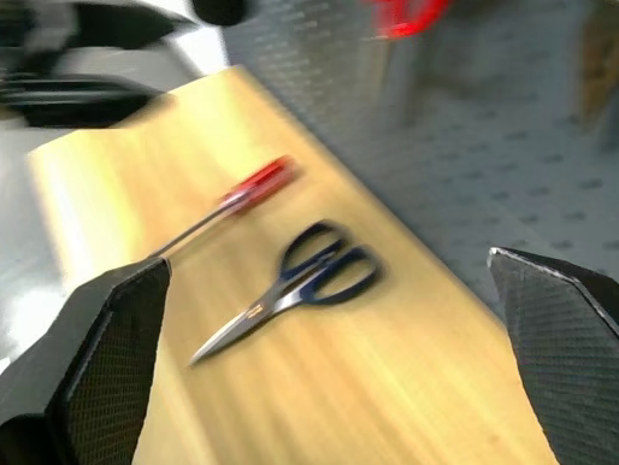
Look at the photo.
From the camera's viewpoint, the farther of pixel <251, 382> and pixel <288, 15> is pixel <288, 15>.
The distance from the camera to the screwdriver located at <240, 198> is 47.8 centimeters.
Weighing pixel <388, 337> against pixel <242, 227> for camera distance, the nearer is pixel <388, 337>.
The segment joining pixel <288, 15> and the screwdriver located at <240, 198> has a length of 19.5 centimeters.
